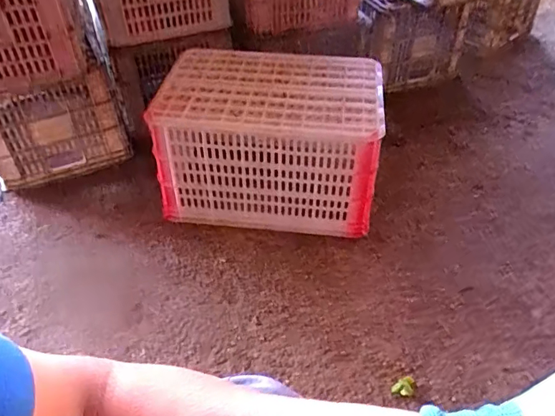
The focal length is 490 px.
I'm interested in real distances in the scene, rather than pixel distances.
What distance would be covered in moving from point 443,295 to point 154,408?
0.870 metres

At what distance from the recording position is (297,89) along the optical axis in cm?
114.6

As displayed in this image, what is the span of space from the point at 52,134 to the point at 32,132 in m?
0.048

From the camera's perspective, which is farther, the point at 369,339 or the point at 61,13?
the point at 61,13

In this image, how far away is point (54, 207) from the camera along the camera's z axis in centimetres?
123.1

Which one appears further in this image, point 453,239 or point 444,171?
point 444,171

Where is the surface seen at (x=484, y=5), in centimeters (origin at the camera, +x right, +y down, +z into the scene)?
(69.3, -67.9, 164.9)

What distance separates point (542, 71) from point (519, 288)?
1118mm

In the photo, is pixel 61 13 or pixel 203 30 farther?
pixel 203 30

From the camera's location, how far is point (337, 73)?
1190mm

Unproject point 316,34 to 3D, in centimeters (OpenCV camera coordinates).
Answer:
(11.2, -49.9, 141.3)

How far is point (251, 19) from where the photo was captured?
4.420 ft

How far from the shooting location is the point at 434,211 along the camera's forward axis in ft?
4.077

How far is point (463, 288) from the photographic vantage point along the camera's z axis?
41.69 inches

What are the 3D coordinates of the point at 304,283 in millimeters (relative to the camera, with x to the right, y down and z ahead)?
(59, 165, 1077)

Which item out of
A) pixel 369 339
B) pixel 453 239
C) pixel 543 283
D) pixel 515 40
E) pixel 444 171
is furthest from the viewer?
pixel 515 40

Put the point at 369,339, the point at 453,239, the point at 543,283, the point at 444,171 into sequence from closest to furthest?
the point at 369,339 → the point at 543,283 → the point at 453,239 → the point at 444,171

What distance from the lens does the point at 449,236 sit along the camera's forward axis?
1189mm

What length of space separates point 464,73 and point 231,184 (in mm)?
1075

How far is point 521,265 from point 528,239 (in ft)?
0.300

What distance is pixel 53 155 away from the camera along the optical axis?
128.2 centimetres

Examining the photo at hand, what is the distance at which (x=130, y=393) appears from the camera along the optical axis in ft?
0.970

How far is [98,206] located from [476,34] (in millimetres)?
1365
